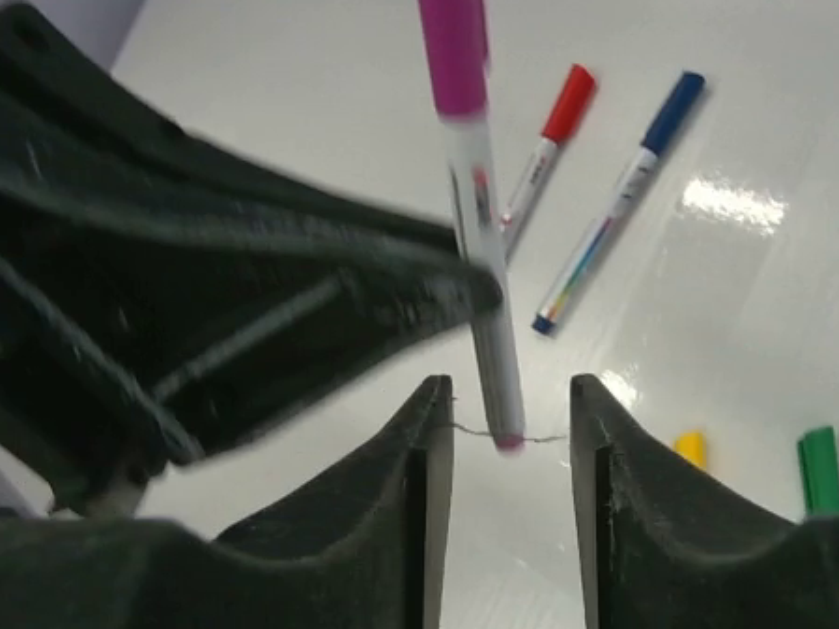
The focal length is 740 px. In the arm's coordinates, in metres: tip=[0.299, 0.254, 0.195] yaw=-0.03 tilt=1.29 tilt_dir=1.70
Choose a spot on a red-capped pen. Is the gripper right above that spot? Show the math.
Red-capped pen: pixel (546, 150)
Spot straight below the gripper: (734, 483)
Offset right in the picture ≈ -0.072 m
Offset up in the picture ≈ 0.169 m
Picture right, in the arm's axes = (cos(yaw), sin(yaw)) = (cos(-0.03), sin(-0.03)) = (1.000, -0.030)
Picture up, in the arm's axes = (-sin(yaw), cos(yaw)) = (0.030, 1.000)
Move = offset right × picture right + offset up × picture up = -0.072 × (1.000, -0.030) + 0.169 × (0.030, 1.000) = (-0.067, 0.171) m
New position = tip + move = (0.299, 0.254) + (-0.067, 0.171) = (0.232, 0.425) m
Length of the move = √((-0.067)² + 0.171²) = 0.184 m
Lined up (within 0.02 m)? 0.184 ≥ 0.02, so no
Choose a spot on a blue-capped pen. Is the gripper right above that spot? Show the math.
Blue-capped pen: pixel (625, 202)
Spot straight below the gripper: (734, 483)
Offset right in the picture ≈ -0.034 m
Offset up in the picture ≈ 0.130 m
Picture right, in the arm's axes = (cos(yaw), sin(yaw)) = (cos(-0.03), sin(-0.03)) = (1.000, -0.030)
Picture up, in the arm's axes = (-sin(yaw), cos(yaw)) = (0.030, 1.000)
Move = offset right × picture right + offset up × picture up = -0.034 × (1.000, -0.030) + 0.130 × (0.030, 1.000) = (-0.030, 0.131) m
New position = tip + move = (0.299, 0.254) + (-0.030, 0.131) = (0.269, 0.385) m
Length of the move = √((-0.030)² + 0.131²) = 0.134 m
Lined up (within 0.02 m)? 0.134 ≥ 0.02, so no
